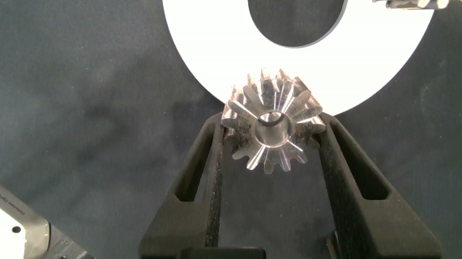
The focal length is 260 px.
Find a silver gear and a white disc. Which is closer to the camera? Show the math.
Silver gear: at (271, 125), depth ~ 10.4 cm
White disc: at (201, 36), depth ~ 14.4 cm
Comparison: 10.4 < 14.4
Closer: silver gear
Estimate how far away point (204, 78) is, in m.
0.152
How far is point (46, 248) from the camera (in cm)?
29.5
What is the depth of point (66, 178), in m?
0.192
